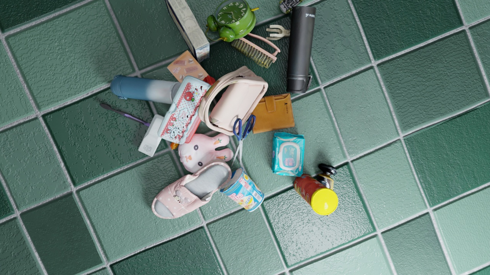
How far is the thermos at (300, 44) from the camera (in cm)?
103.5
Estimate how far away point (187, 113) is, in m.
0.917
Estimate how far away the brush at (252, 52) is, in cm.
104.1
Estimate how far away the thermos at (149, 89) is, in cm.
99.2
